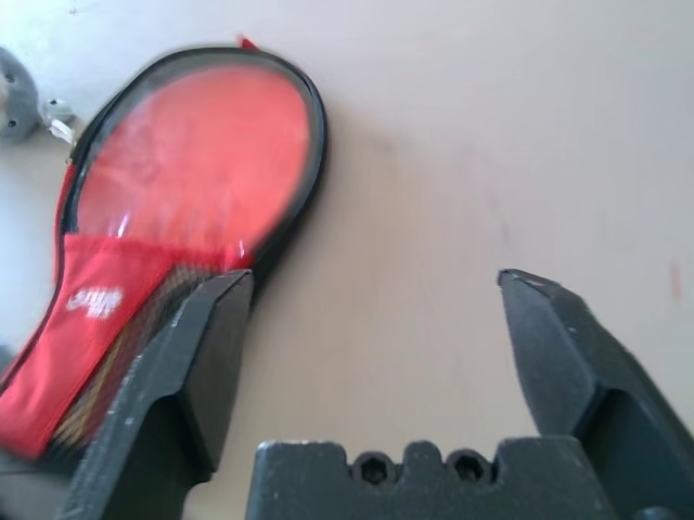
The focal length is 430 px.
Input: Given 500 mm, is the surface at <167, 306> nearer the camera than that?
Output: yes
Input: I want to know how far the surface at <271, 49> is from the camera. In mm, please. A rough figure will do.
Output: roughly 334 mm
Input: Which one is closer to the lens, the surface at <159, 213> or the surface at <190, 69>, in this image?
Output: the surface at <159, 213>
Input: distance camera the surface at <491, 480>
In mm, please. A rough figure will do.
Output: roughly 61 mm
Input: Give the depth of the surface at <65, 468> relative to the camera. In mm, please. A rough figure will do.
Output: roughly 189 mm
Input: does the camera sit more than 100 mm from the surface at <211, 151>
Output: yes
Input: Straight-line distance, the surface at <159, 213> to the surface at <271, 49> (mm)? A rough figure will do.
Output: roughly 164 mm
